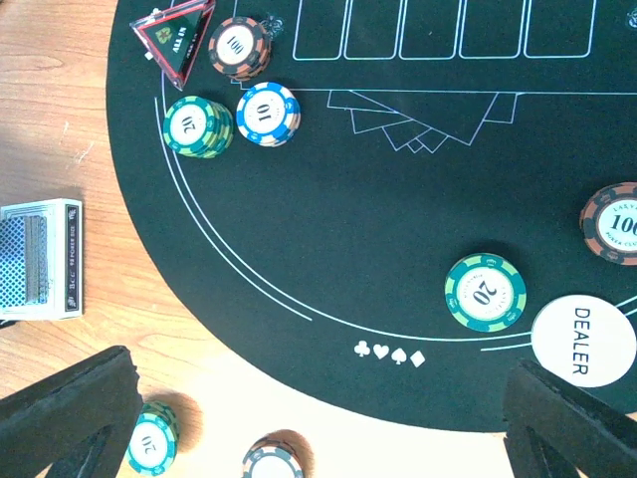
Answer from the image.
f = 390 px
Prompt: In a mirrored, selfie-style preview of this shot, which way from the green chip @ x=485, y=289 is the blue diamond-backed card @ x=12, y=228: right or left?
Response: right

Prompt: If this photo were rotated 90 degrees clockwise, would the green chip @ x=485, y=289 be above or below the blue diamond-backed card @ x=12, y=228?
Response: below

